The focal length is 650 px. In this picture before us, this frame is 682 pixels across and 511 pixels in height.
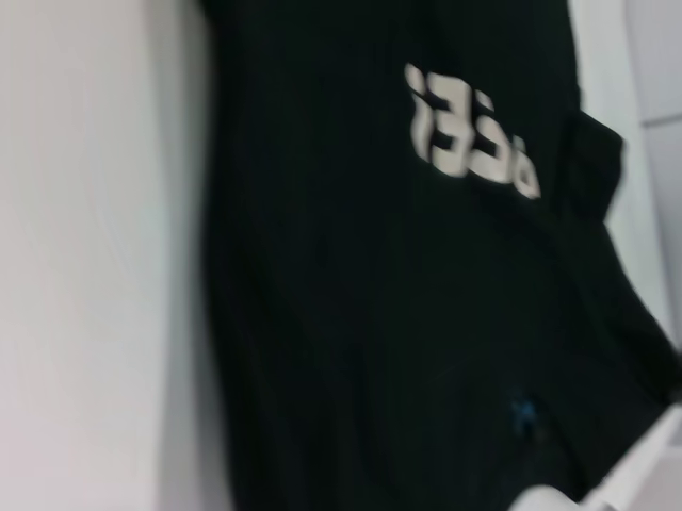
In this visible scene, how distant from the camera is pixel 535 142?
480 millimetres

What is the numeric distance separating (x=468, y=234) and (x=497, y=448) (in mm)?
123

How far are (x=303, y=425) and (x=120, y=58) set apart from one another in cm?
13.2

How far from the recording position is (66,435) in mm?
158

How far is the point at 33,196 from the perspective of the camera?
16.0cm

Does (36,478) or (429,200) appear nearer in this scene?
(36,478)

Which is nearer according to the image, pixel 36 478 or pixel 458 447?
pixel 36 478

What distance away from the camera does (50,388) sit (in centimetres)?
15.6

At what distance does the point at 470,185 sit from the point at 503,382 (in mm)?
118

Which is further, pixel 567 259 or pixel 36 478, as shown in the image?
pixel 567 259

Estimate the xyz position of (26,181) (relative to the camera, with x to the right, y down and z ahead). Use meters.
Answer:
(-0.074, -0.019, 0.159)

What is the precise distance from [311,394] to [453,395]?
0.397 feet

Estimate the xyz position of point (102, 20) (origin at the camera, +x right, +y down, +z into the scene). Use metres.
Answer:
(-0.065, -0.067, 0.184)

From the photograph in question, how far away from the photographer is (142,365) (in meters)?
0.179

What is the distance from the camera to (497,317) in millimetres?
384

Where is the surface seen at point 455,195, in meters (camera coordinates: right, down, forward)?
(0.067, -0.035, 0.356)

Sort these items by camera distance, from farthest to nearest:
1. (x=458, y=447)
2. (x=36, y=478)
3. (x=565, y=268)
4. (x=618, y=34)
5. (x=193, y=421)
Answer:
1. (x=618, y=34)
2. (x=565, y=268)
3. (x=458, y=447)
4. (x=193, y=421)
5. (x=36, y=478)

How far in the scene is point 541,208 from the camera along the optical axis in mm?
471

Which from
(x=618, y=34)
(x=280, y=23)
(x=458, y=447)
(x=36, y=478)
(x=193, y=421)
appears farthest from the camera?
(x=618, y=34)

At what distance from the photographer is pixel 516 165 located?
1.442ft

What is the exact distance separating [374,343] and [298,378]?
0.176 ft

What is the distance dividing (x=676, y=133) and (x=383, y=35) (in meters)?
0.697

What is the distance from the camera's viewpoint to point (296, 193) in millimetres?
234
